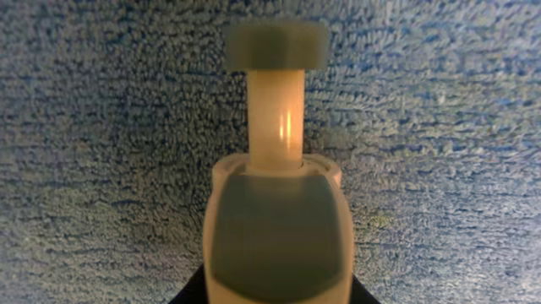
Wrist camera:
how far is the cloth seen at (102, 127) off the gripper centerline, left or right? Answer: left by 49 mm
